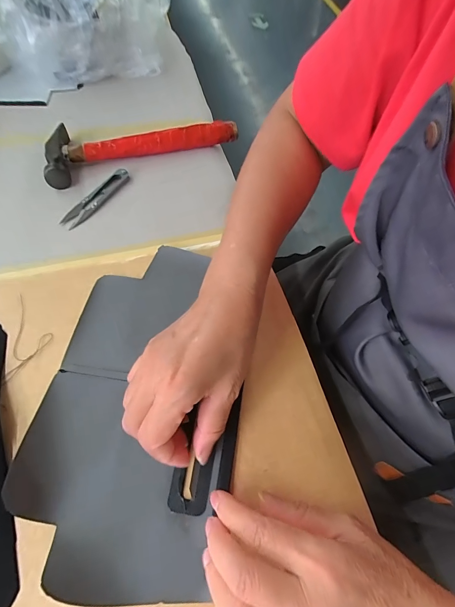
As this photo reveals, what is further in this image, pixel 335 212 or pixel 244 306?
pixel 335 212

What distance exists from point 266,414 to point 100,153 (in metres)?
0.371

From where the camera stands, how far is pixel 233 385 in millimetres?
231

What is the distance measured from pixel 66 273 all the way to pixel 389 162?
12.16 inches

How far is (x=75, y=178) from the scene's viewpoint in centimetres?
41.5

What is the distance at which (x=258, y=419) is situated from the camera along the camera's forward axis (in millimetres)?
270

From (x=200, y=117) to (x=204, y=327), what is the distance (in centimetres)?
59.1

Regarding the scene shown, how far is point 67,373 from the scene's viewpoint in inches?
11.17

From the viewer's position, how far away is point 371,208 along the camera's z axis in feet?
0.802

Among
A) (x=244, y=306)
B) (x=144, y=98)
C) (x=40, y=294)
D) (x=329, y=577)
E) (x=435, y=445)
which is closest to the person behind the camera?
(x=329, y=577)

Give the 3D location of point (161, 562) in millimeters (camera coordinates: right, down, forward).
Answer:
(-48, 188, 223)

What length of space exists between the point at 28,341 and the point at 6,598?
0.190m

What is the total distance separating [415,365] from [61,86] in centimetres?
61.6

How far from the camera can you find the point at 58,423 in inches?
10.28

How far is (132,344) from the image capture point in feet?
0.978

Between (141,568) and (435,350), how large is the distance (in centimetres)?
25.4

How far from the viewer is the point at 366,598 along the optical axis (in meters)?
0.161

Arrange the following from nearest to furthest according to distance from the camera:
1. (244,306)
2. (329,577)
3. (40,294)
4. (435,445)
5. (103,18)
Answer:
1. (329,577)
2. (244,306)
3. (435,445)
4. (40,294)
5. (103,18)

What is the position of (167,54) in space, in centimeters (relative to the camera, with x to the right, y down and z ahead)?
(-9.7, -40.2, 55.0)

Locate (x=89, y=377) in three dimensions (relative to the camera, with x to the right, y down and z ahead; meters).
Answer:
(-0.122, 0.067, 0.284)

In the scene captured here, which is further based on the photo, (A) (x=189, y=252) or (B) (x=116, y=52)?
(B) (x=116, y=52)

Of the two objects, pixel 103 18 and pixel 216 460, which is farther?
pixel 103 18

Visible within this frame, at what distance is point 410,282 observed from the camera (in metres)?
0.209
